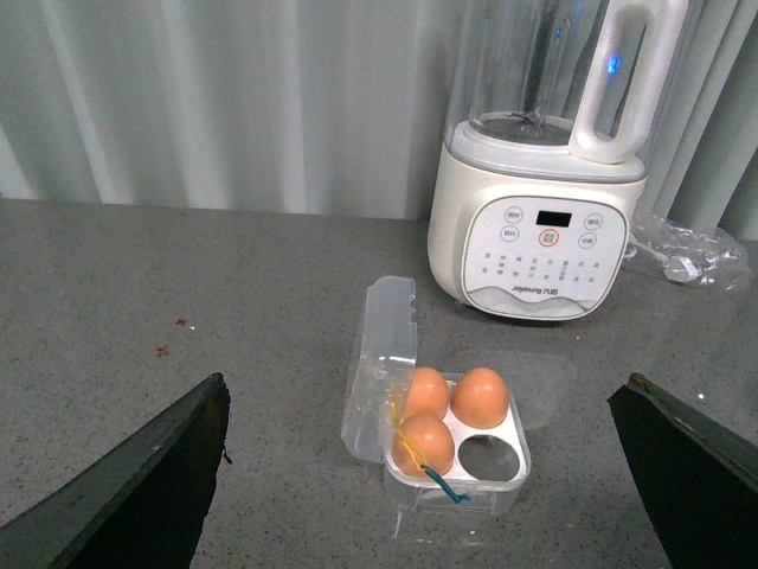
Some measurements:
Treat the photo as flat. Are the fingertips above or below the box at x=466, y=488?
above

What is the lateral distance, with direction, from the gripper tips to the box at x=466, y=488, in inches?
right: 1.8

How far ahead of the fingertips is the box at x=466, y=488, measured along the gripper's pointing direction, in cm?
11.3

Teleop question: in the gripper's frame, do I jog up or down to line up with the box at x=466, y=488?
down

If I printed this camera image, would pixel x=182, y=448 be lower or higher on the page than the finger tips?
lower

